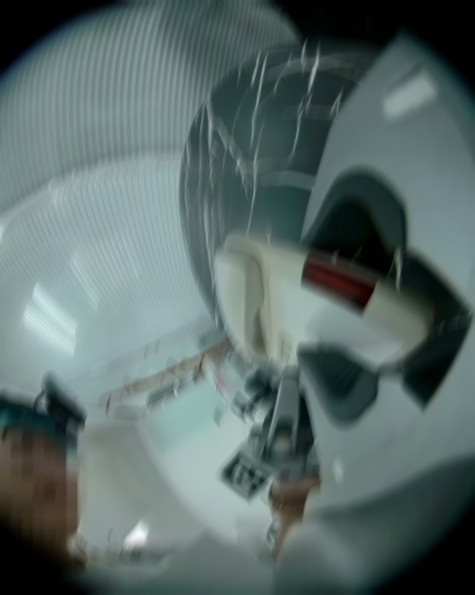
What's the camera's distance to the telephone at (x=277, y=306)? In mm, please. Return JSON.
{"value_mm": 104}
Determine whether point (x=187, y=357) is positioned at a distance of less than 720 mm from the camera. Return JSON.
{"value": false}
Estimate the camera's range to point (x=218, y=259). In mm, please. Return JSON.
{"value_mm": 103}
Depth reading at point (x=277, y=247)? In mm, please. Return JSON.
{"value_mm": 84}
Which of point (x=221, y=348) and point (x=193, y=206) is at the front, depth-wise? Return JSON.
{"value": "point (x=193, y=206)"}
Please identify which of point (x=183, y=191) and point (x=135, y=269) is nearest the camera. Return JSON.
{"value": "point (x=183, y=191)"}
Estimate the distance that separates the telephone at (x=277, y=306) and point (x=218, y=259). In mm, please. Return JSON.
{"value_mm": 58}
